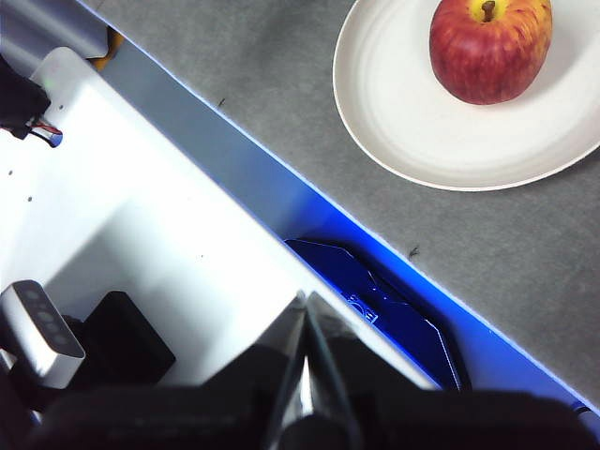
**Find a red apple and give the pixel.**
[489, 48]

**What is the distance between the camera and point [102, 44]? No need to be exact.**
It's 154 cm away.

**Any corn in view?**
Nope

**i need the depth for point [552, 59]
No need to be exact.**
I'd estimate 29 cm.

**Where in the image do you see the cream yellow plate, and how far from the camera (in cm)?**
[394, 104], 32 cm

